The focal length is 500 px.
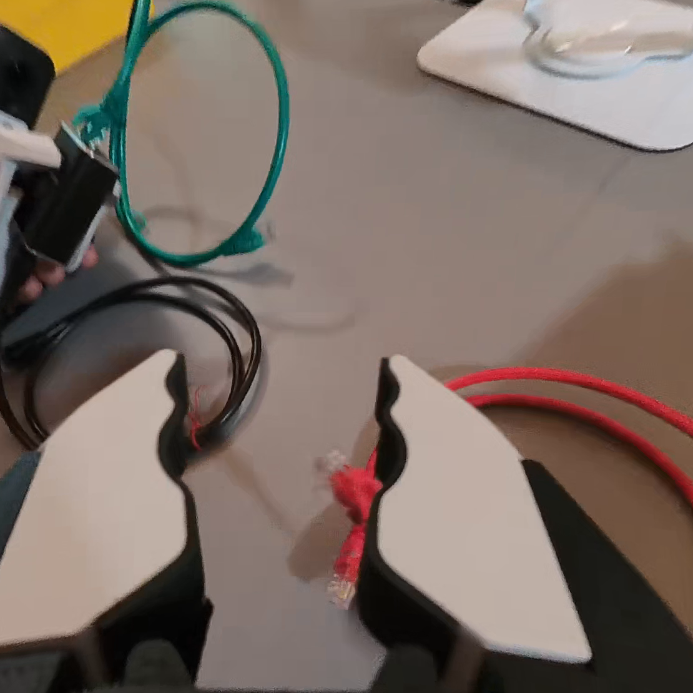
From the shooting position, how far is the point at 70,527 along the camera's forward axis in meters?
0.070

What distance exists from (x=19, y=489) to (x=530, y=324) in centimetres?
28.0

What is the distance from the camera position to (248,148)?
0.418 meters

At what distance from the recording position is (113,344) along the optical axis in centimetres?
31.4

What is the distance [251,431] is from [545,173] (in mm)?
269

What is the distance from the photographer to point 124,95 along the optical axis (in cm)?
25.4

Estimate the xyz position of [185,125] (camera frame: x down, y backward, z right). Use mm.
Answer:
(-191, -444, -145)

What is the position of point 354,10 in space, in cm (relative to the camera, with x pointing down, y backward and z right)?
(-32.5, -52.8, 0.1)

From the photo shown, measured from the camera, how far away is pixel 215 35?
1.727 feet

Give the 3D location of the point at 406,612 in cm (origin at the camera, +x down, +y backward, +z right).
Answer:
(3.7, -6.8, 0.8)

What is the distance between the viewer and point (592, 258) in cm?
33.1

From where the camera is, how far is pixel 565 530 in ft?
0.268

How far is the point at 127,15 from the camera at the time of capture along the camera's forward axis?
1.757ft

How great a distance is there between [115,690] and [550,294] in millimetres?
310

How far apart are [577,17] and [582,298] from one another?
0.957ft

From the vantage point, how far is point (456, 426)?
0.104 meters
